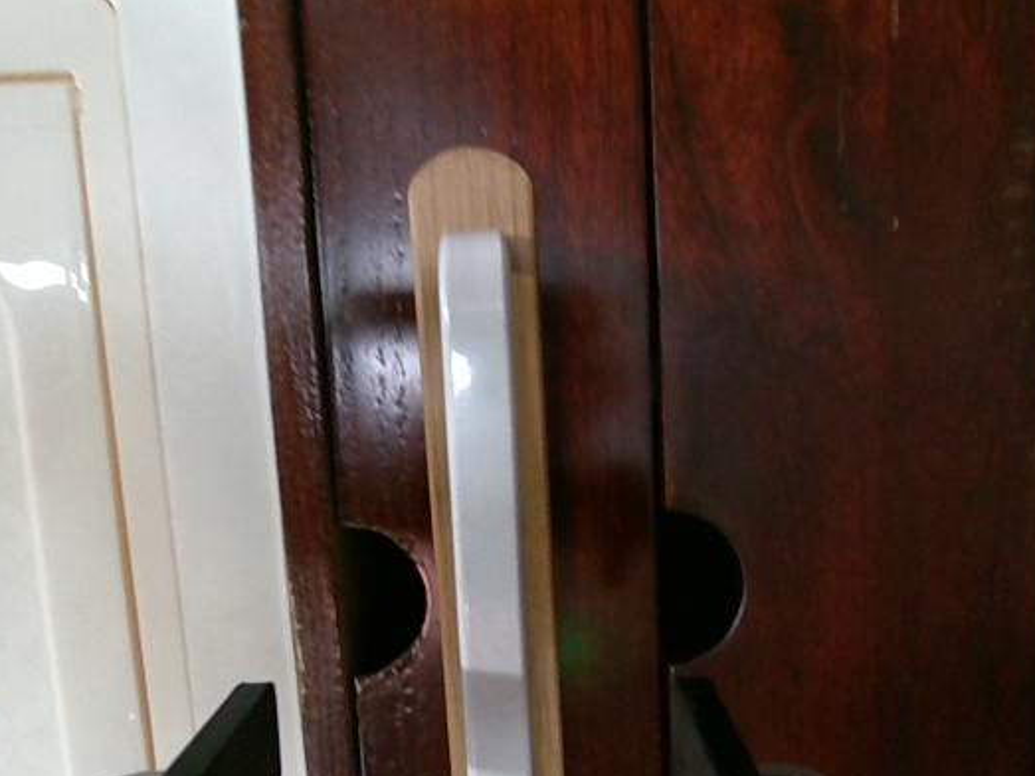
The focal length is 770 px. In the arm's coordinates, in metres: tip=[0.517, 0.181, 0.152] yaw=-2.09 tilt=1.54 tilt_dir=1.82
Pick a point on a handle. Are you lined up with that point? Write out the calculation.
Handle: at (483, 567)
Going straight down, the gripper lands at: (478, 661)
Gap right in the picture ≈ -0.015 m
Gap up in the picture ≈ 0.014 m
Picture right, in the arm's axes = (cos(yaw), sin(yaw)) = (cos(-2.09), sin(-2.09)) = (-0.496, -0.868)
Picture up, in the arm's axes = (-sin(yaw), cos(yaw)) = (0.868, -0.496)
Move = gap right × picture right + gap up × picture up = -0.015 × (-0.496, -0.868) + 0.014 × (0.868, -0.496) = (0.020, 0.006) m
Goal = tip + move = (0.517, 0.181) + (0.020, 0.006) = (0.537, 0.187) m
Length of the move = √(0.020² + 0.006²) = 0.021 m
Lined up (within 0.02 m)? 0.021 ≥ 0.02, so no
